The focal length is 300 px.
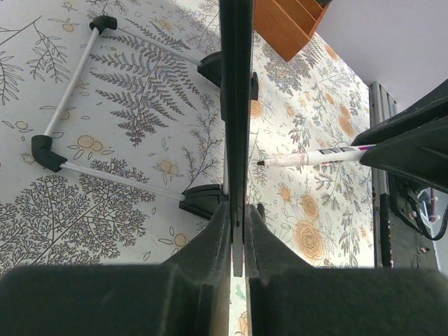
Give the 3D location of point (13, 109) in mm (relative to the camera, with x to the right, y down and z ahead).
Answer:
(-133, -38, 199)

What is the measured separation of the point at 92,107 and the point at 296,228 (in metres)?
0.21

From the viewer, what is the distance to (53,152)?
0.20 metres

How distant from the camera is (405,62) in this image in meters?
0.66

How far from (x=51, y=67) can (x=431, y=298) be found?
0.864 feet

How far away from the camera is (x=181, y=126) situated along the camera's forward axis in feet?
0.90

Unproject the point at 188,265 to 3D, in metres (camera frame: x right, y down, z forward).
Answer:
(-0.009, 0.024, 0.076)

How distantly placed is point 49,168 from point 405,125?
9.26 inches

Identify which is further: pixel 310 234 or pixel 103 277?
pixel 310 234

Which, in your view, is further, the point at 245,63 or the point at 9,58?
the point at 9,58

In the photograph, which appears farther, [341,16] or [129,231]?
[341,16]

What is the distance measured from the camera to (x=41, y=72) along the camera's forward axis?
0.727 ft

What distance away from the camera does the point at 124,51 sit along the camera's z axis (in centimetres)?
27.9

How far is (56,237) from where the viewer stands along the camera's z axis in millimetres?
178

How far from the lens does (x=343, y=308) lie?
30 mm

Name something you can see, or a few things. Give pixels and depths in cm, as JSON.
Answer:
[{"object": "marker", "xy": [317, 156], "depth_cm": 19.5}, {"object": "board", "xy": [236, 105], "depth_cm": 6.2}]

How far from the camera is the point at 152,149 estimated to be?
24.5cm

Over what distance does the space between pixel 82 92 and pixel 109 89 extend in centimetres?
2.2
